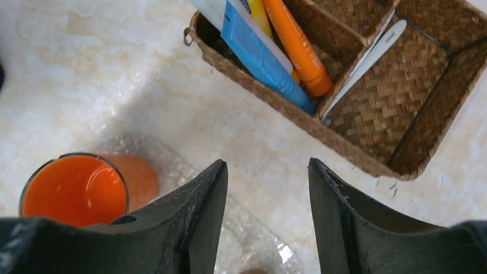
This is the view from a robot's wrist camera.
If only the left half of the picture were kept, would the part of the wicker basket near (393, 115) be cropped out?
yes

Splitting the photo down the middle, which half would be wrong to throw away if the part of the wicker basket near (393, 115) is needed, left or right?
right

